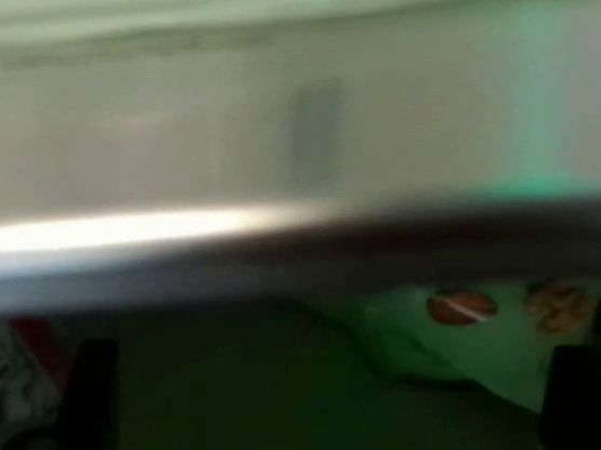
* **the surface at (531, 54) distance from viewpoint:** 7.5 centimetres.
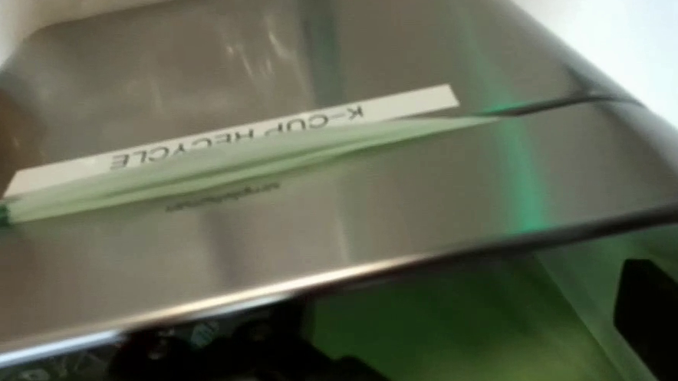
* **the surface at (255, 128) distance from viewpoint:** 15.3 centimetres.
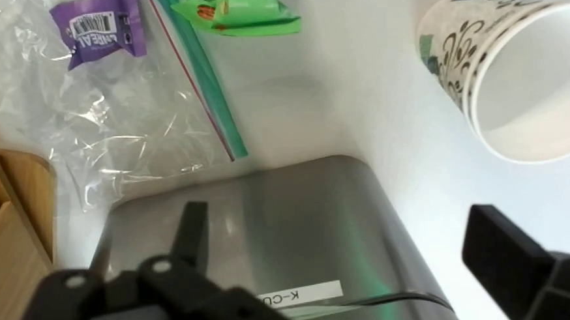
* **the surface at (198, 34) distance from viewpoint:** 34.4 centimetres.
